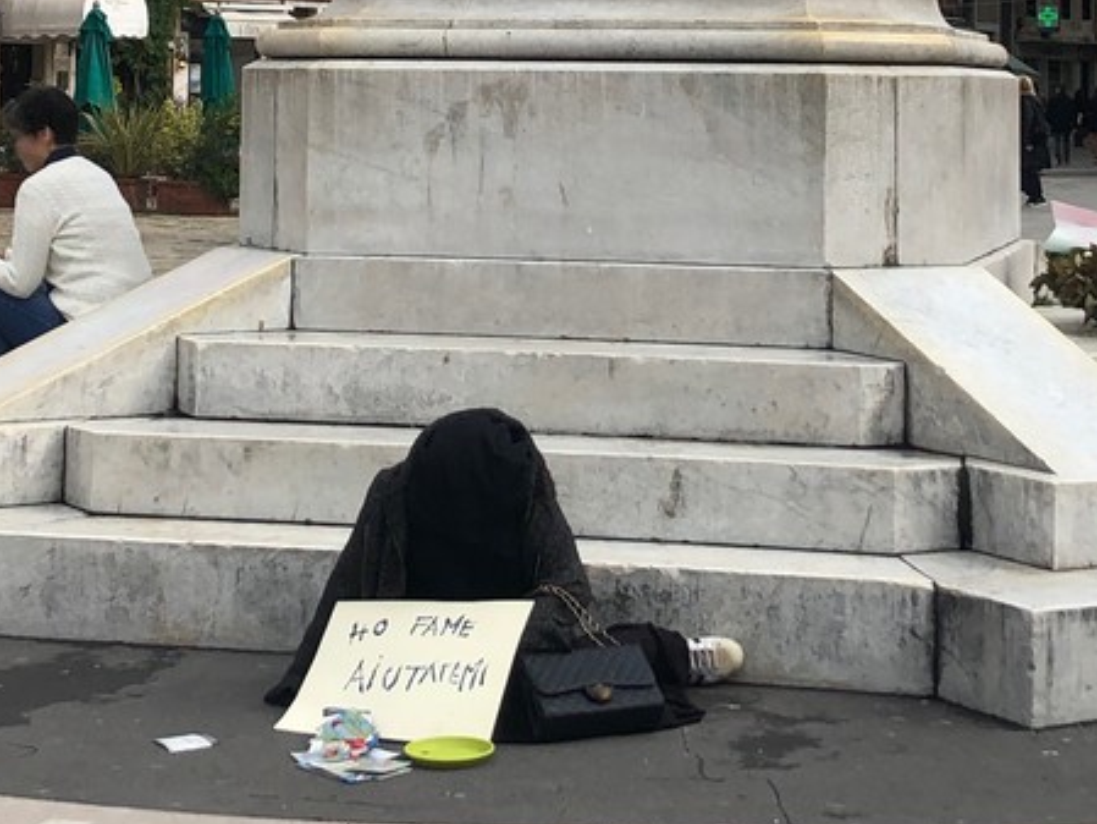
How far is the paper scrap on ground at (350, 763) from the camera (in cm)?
483.6
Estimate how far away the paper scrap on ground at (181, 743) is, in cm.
503.5
